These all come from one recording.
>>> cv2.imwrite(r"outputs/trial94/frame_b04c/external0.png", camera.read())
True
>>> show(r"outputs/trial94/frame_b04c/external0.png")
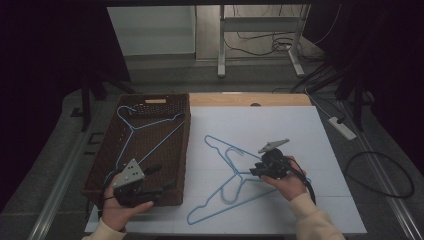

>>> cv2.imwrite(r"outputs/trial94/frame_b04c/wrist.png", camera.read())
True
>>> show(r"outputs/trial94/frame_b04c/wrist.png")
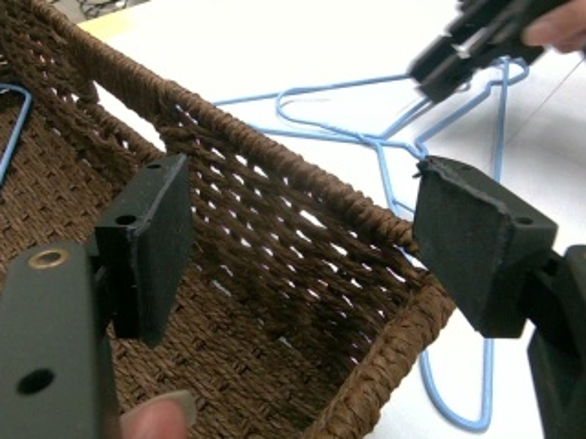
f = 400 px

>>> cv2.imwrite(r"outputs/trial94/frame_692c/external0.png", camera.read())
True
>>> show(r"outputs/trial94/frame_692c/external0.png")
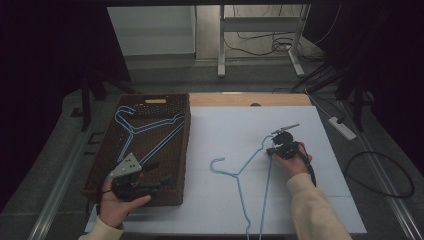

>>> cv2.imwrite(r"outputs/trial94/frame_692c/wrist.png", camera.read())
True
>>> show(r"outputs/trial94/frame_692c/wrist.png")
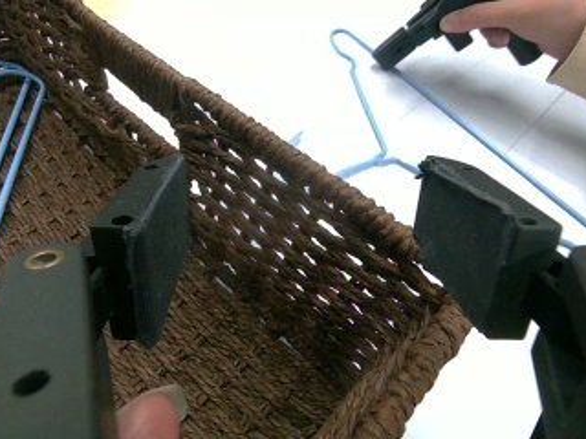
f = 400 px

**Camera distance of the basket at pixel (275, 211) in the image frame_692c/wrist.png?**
6.9 inches.

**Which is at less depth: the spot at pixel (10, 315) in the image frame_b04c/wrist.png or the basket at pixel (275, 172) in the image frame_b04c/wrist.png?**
The spot at pixel (10, 315) in the image frame_b04c/wrist.png.

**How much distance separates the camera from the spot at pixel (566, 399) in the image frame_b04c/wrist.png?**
2.6 inches.

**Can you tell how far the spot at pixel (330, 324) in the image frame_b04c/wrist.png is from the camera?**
7.1 inches.

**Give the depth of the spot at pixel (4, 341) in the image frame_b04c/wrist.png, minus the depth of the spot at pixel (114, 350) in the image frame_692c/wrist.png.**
-5.8 inches.

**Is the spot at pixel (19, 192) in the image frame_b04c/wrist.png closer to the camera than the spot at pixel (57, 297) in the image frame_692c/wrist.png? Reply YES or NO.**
NO.

